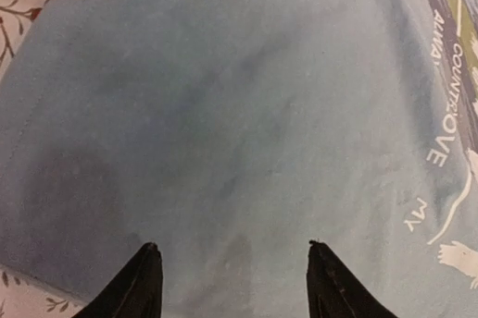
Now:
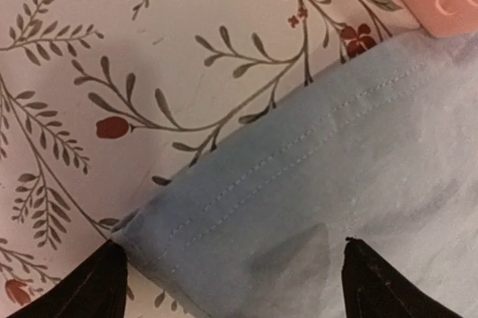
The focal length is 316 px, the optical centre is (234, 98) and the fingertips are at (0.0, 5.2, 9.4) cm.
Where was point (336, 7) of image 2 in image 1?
[23, 1]
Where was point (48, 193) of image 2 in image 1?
out of view
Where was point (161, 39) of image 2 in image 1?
out of view
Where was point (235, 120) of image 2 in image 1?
out of view
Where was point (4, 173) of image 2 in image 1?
out of view
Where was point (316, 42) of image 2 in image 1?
[14, 35]
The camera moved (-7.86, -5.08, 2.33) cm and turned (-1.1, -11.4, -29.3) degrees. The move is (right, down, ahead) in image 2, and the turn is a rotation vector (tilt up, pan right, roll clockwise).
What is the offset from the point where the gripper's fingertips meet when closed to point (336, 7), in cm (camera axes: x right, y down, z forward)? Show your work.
Match in image 1: (23, 1)
Lens distortion: too large to triangulate
Estimated depth: about 11.2 cm
Right of the camera: about 3.9 cm
Down from the camera: about -3.4 cm
Offset = (right, down, depth) - fingertips = (3.9, -3.4, 11.2) - (0.0, 5.2, 9.4) = (3.9, -8.6, 1.8) cm
If I closed now, would that point be between the fingertips? no
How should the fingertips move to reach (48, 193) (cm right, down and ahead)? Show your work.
Match in image 1: out of view, so can't triangulate
Estimated depth: about 9.2 cm
Right of the camera: about -6.3 cm
Down from the camera: about 3.2 cm
Offset = (right, down, depth) - fingertips = (-6.3, 3.2, 9.2) - (0.0, 5.2, 9.4) = (-6.3, -2.0, -0.2) cm
If I closed now, would that point be between the fingertips? no
